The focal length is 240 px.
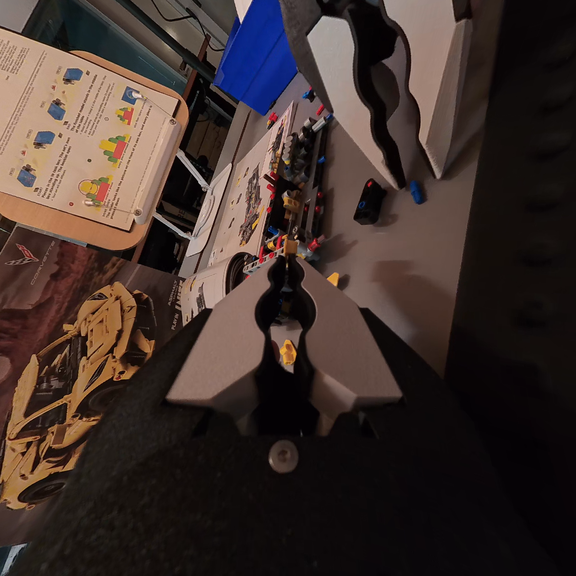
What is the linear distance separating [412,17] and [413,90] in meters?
0.03

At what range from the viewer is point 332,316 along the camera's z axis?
9.3 cm

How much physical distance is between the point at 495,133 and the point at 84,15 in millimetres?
5329

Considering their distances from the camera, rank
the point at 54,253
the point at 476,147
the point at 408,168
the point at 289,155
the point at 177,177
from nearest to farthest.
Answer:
the point at 476,147 < the point at 408,168 < the point at 289,155 < the point at 54,253 < the point at 177,177

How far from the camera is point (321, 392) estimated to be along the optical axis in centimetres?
6.9

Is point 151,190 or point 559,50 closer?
point 559,50

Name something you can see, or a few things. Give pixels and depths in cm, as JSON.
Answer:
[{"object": "open instruction booklet", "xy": [249, 187], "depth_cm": 41.1}, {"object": "blue bin", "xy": [258, 65], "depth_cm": 39.6}, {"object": "stand", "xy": [207, 207], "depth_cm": 59.2}, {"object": "yellow connector", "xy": [291, 247], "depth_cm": 14.1}]

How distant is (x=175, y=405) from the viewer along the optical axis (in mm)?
63

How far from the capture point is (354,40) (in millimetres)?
123

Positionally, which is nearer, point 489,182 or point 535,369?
point 535,369

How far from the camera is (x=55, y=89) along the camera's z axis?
43.3cm

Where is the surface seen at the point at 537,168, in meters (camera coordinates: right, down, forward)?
(0.096, -0.046, 0.093)

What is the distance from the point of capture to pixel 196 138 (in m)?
3.53

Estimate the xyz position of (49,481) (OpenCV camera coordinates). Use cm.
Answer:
(-31.0, 25.2, 31.3)

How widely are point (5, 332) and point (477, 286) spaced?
1.649 ft

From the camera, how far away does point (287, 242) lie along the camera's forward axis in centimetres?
14.1

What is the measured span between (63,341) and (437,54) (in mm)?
494

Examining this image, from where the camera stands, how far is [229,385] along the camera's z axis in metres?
0.07
